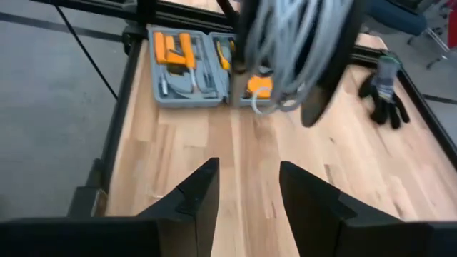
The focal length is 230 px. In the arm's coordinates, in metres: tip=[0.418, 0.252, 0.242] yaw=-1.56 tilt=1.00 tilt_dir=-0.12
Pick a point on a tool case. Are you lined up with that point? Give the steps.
Tool case: pixel (176, 93)
Spot straight below the gripper: (201, 249)
Gap right in the picture ≈ -0.065 m
Gap up in the picture ≈ 0.243 m
Picture right, in the arm's axes = (cos(yaw), sin(yaw)) = (cos(-1.56), sin(-1.56)) = (0.011, -1.000)
Picture up, in the arm's axes = (-sin(yaw), cos(yaw)) = (1.000, 0.011)
Move = gap right × picture right + gap up × picture up = -0.065 × (0.011, -1.000) + 0.243 × (1.000, 0.011) = (0.242, 0.068) m
Goal = tip + move = (0.418, 0.252) + (0.242, 0.068) = (0.660, 0.320) m
Length of the move = √(0.242² + 0.068²) = 0.251 m
Lined up (within 0.02 m)? 0.251 ≥ 0.02, so no
